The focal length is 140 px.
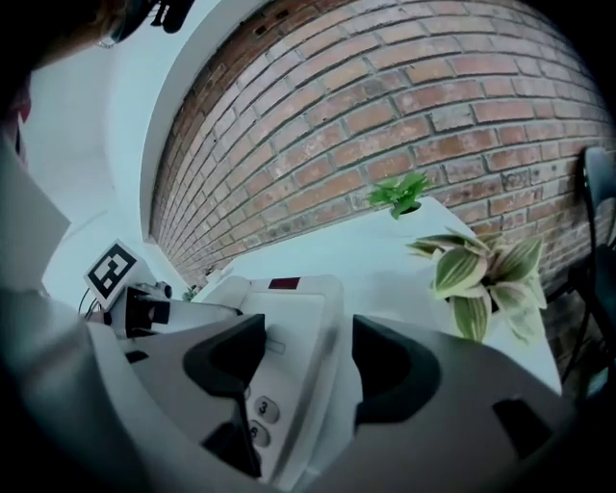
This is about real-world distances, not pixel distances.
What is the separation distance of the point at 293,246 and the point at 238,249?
1.196 ft

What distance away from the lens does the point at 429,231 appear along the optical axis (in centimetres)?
18.4

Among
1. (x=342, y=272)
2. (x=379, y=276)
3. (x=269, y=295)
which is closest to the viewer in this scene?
(x=269, y=295)

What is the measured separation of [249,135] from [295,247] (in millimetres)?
356

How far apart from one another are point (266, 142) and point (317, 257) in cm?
34.0

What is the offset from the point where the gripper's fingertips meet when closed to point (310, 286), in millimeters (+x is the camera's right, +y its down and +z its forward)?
(9, -21, 5)

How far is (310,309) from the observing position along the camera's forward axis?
0.097 m

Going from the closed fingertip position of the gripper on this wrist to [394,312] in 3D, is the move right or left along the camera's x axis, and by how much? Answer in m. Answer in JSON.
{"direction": "right", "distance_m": 0.092}

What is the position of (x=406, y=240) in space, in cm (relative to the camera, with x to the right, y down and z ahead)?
(15.3, -0.8, 20.1)

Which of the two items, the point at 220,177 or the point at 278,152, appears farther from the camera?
the point at 220,177

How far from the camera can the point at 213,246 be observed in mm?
732

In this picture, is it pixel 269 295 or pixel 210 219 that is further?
pixel 210 219

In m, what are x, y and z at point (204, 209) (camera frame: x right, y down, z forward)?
(-0.488, -0.169, 0.595)

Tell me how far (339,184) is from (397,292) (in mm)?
288

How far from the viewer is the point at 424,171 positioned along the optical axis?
0.830 feet

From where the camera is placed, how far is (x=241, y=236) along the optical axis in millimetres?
589

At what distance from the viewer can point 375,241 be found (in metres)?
0.246

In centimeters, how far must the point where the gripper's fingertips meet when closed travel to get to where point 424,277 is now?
14.0

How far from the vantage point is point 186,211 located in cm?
67.3

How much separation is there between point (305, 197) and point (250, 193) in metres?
0.197

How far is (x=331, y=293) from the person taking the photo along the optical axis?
10.1 cm

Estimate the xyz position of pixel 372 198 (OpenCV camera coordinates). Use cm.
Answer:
(10.4, -7.4, 21.6)

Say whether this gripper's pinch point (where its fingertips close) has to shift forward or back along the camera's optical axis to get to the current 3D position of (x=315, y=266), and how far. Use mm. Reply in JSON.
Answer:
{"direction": "forward", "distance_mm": 174}

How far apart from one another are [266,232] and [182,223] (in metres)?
0.705

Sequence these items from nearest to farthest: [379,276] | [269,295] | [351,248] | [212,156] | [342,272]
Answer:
[269,295]
[379,276]
[342,272]
[351,248]
[212,156]

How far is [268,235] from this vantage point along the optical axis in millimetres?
526
